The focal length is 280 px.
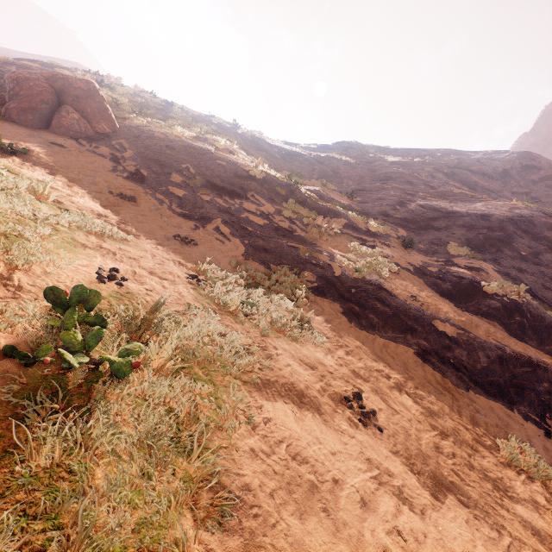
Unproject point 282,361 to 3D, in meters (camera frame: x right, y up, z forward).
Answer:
(0.09, -1.19, 3.82)

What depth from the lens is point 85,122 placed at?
1132 centimetres

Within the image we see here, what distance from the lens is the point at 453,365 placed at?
629 centimetres

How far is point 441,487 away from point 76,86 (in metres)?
16.4

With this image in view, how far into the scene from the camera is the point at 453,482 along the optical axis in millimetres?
3084

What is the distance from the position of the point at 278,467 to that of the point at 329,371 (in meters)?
2.26

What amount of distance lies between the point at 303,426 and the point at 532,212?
19.9 meters

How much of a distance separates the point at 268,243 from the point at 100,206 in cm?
461

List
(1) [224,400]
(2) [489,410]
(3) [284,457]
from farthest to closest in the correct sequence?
(2) [489,410], (1) [224,400], (3) [284,457]

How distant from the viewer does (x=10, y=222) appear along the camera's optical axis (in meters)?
3.93

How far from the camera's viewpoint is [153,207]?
28.0ft

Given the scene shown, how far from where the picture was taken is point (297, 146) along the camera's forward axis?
3334cm

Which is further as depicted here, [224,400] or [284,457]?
[224,400]

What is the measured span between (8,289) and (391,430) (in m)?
4.44

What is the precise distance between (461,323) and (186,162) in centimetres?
1167

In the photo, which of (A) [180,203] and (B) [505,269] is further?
(B) [505,269]

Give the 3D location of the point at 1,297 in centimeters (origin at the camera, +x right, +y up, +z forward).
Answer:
(-245, -19, 246)

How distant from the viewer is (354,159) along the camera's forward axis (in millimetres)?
28359

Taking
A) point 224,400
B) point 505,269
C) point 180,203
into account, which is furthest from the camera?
point 505,269

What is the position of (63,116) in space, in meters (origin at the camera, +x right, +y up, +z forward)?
(-8.18, 6.16, 10.62)

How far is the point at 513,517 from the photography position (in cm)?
302

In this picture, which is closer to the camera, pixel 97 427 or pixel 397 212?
pixel 97 427

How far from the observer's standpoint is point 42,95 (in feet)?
33.9
